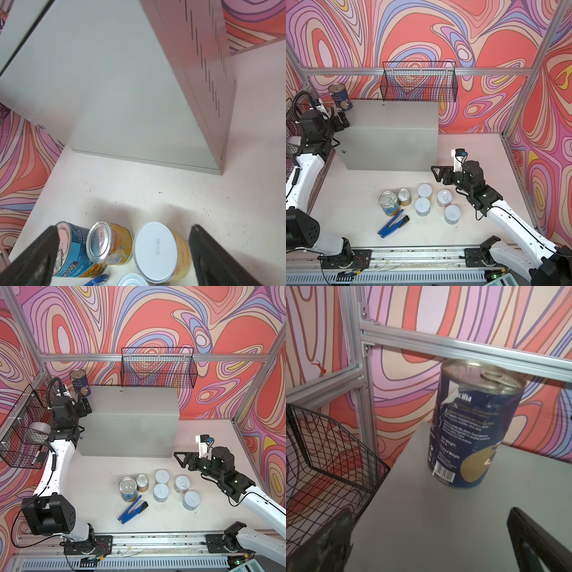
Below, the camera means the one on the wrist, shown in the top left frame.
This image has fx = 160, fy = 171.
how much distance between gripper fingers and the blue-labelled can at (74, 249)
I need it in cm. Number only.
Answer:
25
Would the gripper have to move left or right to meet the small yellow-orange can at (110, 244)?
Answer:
left
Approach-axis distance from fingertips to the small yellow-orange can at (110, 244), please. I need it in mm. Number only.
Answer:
115
